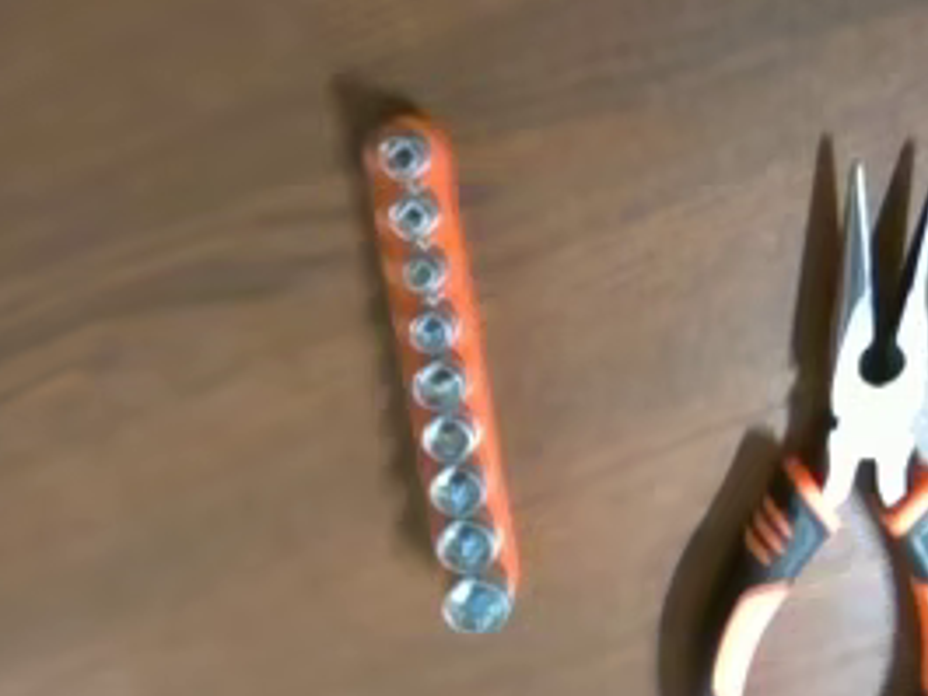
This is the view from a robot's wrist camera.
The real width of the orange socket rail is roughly two centimetres.
